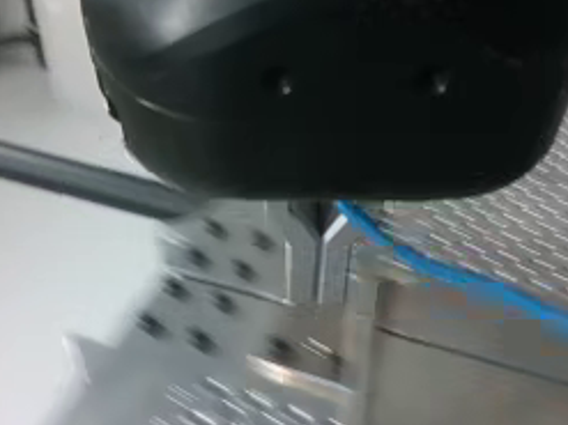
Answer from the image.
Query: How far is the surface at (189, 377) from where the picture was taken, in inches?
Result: 13.4 inches from the camera.
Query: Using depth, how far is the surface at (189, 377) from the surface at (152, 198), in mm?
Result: I get 202 millimetres.
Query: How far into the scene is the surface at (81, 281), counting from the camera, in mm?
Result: Roughly 1404 millimetres from the viewpoint.
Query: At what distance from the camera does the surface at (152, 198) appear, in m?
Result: About 0.514 metres.
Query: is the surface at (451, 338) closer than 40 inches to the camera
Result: yes
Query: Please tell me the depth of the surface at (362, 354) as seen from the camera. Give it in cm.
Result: I'd say 35.3 centimetres.
